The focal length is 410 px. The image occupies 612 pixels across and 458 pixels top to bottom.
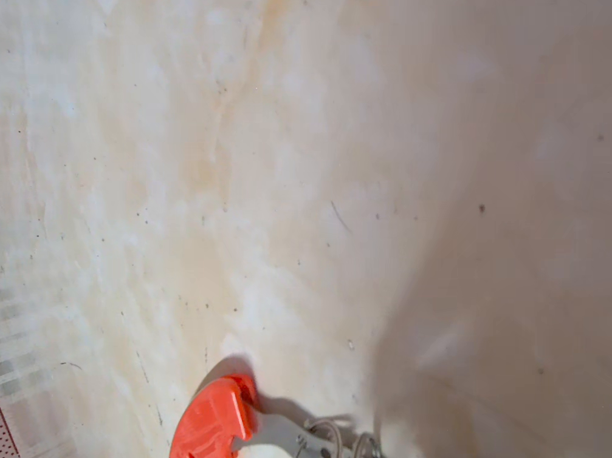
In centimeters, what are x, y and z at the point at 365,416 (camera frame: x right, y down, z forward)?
(1.6, 4.8, 10.6)

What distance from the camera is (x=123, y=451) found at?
0.27 metres

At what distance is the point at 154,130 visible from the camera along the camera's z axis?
0.520 ft

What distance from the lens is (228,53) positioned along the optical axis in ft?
0.40

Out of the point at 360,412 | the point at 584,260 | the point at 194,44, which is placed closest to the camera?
the point at 584,260

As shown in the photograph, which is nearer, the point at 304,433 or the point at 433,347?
the point at 433,347

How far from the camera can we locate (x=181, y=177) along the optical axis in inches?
5.94

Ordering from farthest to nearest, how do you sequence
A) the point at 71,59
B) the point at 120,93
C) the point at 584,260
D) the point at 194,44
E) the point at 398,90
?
the point at 71,59 > the point at 120,93 > the point at 194,44 > the point at 398,90 > the point at 584,260

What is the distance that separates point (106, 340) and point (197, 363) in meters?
0.10

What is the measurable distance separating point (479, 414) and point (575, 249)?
1.56 inches

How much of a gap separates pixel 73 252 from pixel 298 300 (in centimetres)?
18.4

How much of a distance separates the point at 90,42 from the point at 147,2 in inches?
1.92

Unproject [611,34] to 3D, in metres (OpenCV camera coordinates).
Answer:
(0.045, -0.027, 0.056)

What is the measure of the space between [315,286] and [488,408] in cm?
5.2

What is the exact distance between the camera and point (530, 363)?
7.1 cm

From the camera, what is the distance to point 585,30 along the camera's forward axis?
2.32 inches

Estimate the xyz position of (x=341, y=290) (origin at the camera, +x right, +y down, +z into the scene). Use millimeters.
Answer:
(10, 15, 105)

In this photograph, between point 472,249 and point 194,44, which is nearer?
point 472,249

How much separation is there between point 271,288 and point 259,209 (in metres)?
0.02

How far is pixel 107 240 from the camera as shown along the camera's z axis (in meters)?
0.21

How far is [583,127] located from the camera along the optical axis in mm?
60

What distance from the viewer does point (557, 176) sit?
0.06 m
